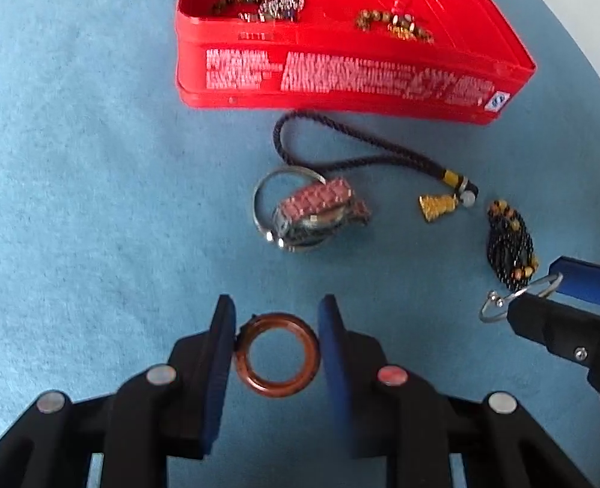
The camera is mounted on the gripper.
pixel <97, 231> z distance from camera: 168 millimetres.
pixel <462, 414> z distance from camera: 72 millimetres.
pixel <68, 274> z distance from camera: 157 millimetres.
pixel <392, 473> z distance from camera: 58 millimetres.
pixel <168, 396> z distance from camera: 71 millimetres.
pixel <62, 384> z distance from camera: 138 millimetres.
